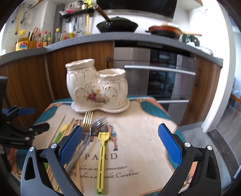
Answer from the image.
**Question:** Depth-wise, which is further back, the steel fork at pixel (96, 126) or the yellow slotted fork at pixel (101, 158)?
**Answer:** steel fork

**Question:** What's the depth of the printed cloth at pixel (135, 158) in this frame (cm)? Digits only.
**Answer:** 14.4

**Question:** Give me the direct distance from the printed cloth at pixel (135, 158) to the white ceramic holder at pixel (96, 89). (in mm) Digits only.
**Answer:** 179

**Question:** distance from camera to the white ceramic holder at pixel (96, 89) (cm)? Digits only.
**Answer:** 22.6

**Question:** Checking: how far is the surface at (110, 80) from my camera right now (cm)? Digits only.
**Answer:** 21.5

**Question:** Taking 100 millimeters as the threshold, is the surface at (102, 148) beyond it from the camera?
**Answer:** yes

